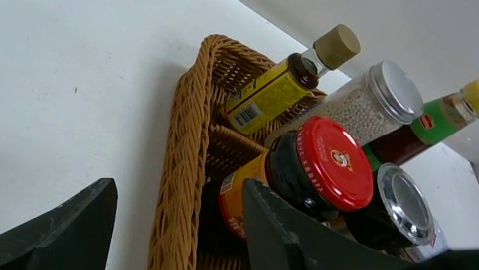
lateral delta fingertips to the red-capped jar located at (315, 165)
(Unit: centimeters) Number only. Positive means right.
+7.9
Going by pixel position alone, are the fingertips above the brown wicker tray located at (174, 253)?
yes
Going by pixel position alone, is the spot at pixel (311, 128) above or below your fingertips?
above
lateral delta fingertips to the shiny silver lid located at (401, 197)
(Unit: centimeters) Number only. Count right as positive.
+15.7
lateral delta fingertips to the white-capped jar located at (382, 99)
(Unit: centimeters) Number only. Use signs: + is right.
+16.4
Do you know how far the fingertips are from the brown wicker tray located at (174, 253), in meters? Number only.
0.113
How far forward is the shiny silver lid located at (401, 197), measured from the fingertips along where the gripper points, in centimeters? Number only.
6.4
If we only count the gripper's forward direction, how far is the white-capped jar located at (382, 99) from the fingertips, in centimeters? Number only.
15.1
